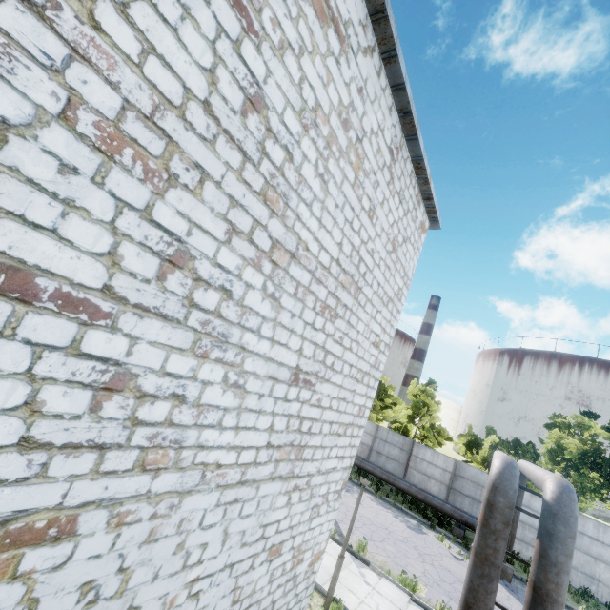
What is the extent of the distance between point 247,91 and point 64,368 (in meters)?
3.23

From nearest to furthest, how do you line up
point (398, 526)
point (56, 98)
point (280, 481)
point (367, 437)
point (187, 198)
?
point (56, 98) < point (187, 198) < point (280, 481) < point (398, 526) < point (367, 437)

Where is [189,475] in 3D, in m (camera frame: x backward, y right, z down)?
(-3.65, -1.39, 2.04)

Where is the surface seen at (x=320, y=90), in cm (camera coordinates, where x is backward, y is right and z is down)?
(-426, 22, -300)

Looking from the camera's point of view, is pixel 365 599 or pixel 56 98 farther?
pixel 365 599

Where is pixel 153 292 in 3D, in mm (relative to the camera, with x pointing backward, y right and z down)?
(-2898, -1436, -122)

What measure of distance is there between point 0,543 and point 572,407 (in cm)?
8900

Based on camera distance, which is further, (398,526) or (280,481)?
(398,526)

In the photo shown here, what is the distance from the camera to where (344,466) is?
24.6 feet

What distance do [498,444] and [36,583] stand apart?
91.9 feet

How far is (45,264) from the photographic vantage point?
2221 millimetres

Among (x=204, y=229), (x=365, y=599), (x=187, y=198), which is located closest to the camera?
(x=187, y=198)

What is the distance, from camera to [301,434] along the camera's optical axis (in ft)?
18.3

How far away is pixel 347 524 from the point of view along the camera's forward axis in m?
13.5

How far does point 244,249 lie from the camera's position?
12.1 feet

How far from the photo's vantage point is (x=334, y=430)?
664 cm

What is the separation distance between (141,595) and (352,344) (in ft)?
16.0

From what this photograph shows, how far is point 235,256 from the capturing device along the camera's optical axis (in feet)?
11.8

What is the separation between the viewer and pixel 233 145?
3.29m

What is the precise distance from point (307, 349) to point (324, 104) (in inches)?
147

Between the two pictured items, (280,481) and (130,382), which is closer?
(130,382)

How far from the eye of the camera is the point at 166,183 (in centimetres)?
280

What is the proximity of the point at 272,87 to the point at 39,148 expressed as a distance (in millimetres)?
2539
